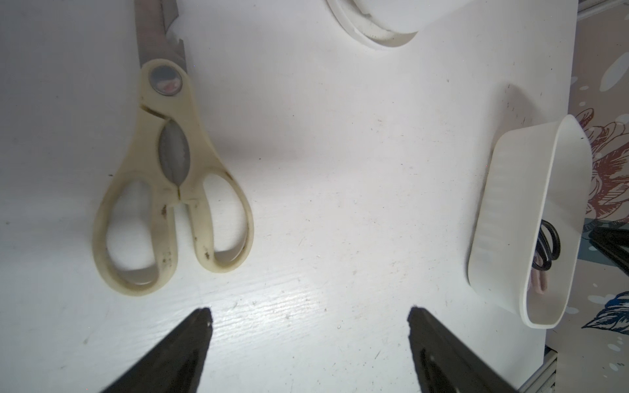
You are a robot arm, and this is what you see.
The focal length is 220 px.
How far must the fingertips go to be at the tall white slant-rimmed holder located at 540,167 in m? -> 0.314
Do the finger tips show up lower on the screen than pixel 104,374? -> no
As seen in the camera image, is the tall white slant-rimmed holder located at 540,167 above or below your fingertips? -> above
